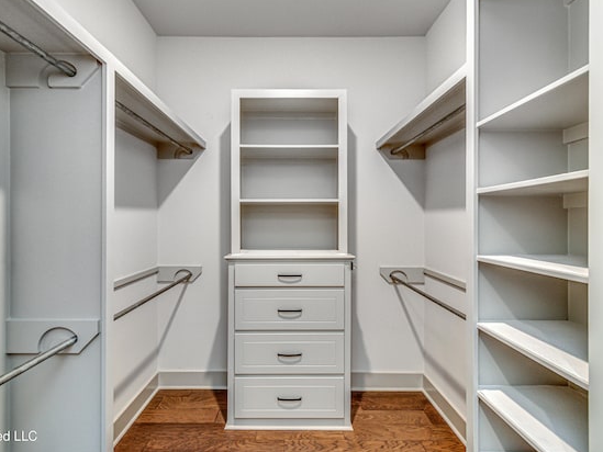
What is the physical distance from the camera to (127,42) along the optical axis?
2006mm

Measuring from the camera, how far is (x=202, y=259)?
8.14 feet

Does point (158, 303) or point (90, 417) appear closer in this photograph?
point (90, 417)

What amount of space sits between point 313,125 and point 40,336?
6.19 feet

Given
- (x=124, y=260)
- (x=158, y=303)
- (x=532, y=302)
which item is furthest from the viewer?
(x=158, y=303)

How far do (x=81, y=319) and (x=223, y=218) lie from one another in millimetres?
1365

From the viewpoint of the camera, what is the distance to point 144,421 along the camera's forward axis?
2.06m

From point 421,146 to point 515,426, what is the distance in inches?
71.1

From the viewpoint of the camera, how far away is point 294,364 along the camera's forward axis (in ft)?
6.58

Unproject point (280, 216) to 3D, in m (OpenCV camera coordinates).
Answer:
(-0.14, -0.06, 2.46)

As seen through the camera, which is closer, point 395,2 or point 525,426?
point 525,426

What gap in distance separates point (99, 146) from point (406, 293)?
2013 millimetres

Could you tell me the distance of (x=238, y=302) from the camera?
200 centimetres

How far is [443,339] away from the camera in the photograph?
7.25ft

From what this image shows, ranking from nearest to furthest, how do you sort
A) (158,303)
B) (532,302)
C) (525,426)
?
1. (525,426)
2. (532,302)
3. (158,303)

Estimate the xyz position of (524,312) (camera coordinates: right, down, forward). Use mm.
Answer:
(754, 292, 1291)

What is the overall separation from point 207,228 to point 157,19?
1314 mm

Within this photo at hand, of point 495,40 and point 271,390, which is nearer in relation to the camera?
point 495,40

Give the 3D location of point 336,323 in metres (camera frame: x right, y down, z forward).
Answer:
(0.19, 0.52, 2.02)

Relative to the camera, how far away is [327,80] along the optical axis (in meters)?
2.48

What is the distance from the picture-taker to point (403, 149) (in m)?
2.47

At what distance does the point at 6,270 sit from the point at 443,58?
2319 millimetres

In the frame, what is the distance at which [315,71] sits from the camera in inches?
97.7
